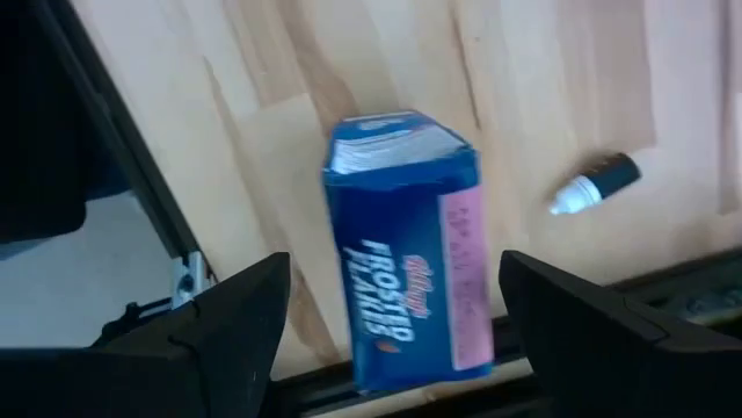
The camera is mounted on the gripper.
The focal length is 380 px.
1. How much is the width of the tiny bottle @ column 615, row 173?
18 millimetres
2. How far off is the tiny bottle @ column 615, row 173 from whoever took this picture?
202 millimetres
